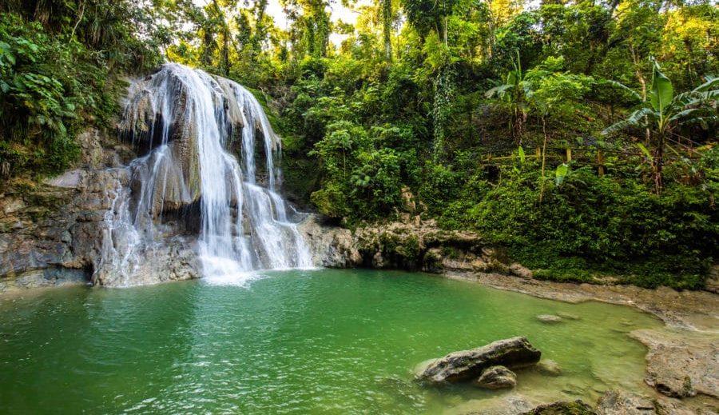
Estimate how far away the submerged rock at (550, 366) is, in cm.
477.7
